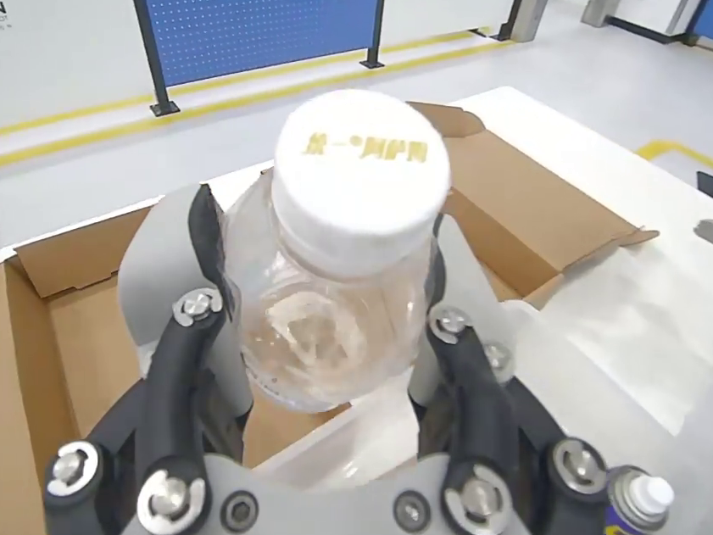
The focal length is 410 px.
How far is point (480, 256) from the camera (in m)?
0.527
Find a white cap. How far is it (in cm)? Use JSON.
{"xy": [363, 174], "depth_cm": 8.3}
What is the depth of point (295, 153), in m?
0.085
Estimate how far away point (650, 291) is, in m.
0.520
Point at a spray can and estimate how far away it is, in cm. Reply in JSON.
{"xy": [642, 500], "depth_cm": 24.9}
